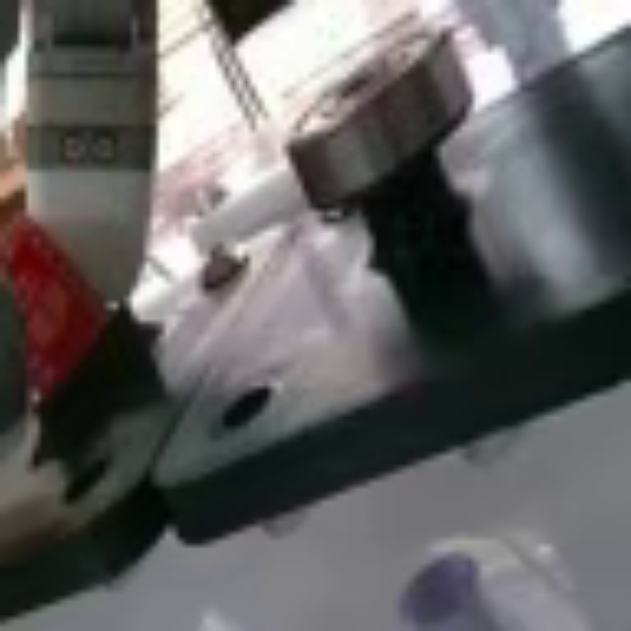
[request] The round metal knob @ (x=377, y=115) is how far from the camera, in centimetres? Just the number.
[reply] 10.6
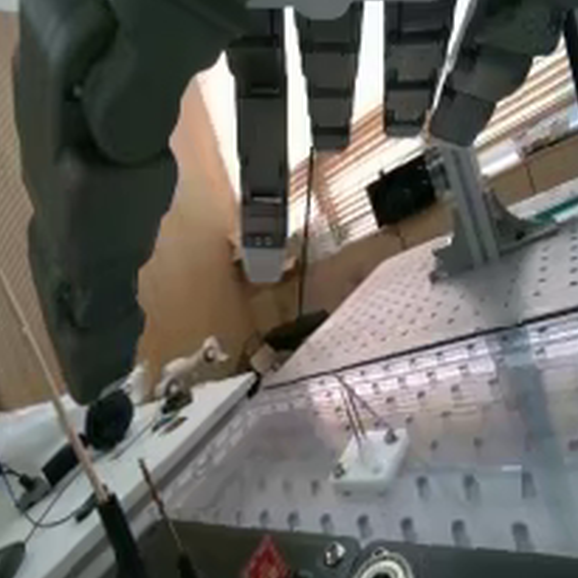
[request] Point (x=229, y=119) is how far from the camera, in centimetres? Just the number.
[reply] 365.1
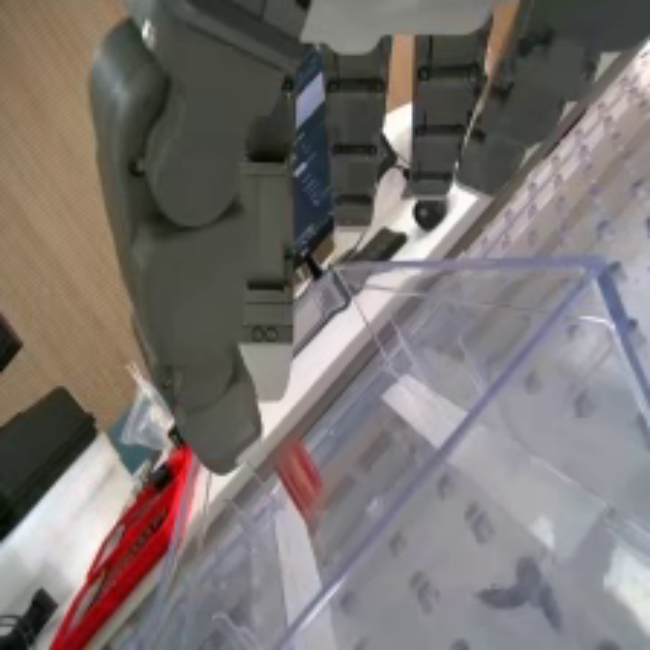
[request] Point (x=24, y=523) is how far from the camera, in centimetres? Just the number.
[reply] 76.9
